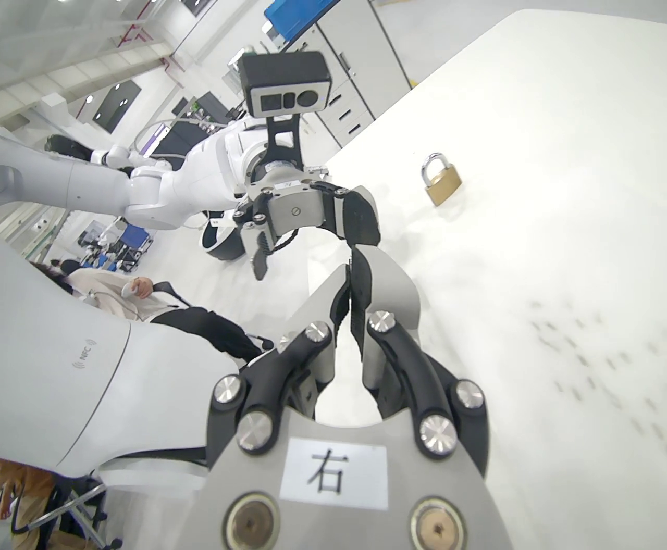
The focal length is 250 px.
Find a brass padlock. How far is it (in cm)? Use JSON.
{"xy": [445, 182], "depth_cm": 30.9}
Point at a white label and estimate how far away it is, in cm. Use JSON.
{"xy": [323, 472], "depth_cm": 5.0}
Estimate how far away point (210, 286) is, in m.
2.61
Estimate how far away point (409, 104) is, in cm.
51.8
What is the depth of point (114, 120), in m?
4.76
